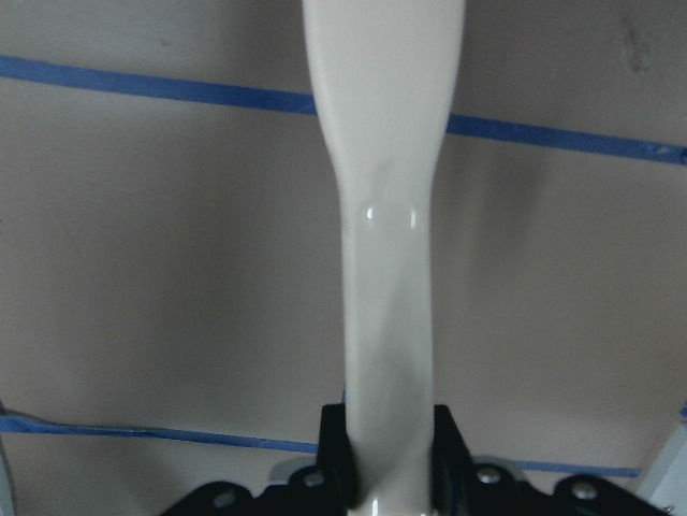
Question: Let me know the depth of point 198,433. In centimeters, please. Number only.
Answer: 35.6

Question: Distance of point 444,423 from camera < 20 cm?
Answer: yes

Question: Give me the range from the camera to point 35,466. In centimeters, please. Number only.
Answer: 36.8

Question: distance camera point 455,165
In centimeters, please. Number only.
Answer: 26.7

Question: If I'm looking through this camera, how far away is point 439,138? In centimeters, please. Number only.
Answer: 13.6

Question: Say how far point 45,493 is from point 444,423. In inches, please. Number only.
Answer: 14.9

